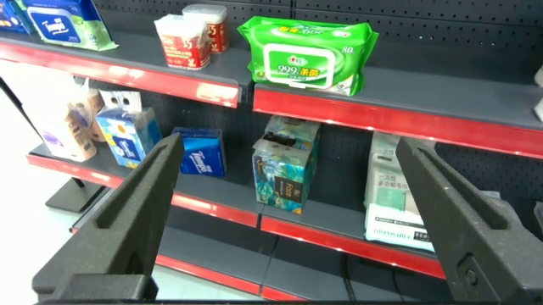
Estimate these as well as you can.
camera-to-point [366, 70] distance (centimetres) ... 54.1
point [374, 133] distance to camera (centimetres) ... 79.4
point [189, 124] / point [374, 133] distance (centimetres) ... 61.0
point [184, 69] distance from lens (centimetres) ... 52.2
